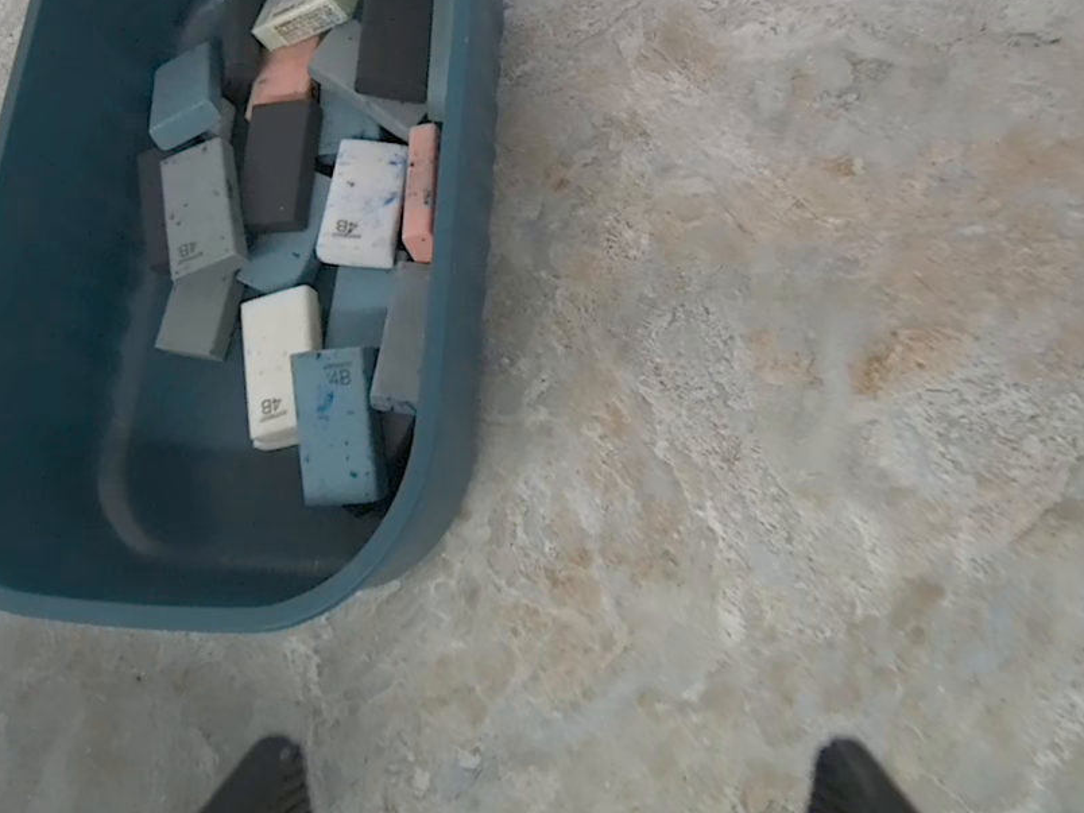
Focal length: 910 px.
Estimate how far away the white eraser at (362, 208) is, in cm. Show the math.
Actual span ≈ 4.5 cm
Opposite edges: (354, 266), (373, 141)
Apparent span = √((373 − 354)² + (266 − 141)²) = 126 px
Distance = focal length × actual span / apparent span = 910 × 4.5 / 126 = 32.5 cm
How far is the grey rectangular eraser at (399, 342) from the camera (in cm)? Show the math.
Actual span ≈ 4.5 cm
Opposite edges: (393, 410), (408, 263)
Apparent span = √((408 − 393)² + (410 − 263)²) = 148 px
Distance = focal length × actual span / apparent span = 910 × 4.5 / 148 = 27.7 cm
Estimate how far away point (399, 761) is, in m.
0.27
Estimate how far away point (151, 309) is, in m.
0.34
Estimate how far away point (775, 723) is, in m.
0.25
